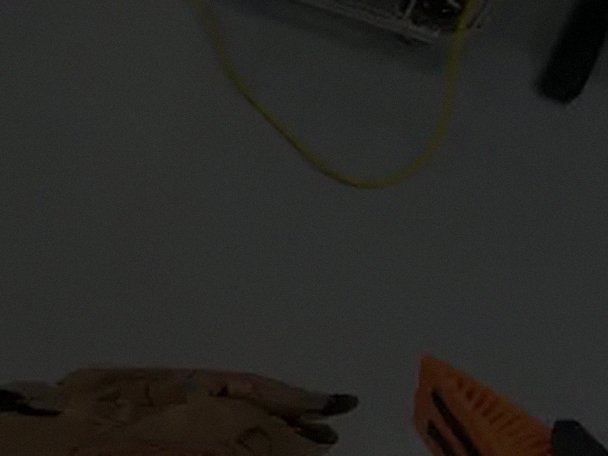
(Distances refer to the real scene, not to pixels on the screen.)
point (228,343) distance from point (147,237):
21.0cm
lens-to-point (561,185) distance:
103.9cm
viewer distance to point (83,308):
80.3cm
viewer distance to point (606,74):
115.5cm
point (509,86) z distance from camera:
110.7cm
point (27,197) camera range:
85.6cm
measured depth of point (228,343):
82.5cm
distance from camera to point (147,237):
86.7cm
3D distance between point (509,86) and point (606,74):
18.5cm
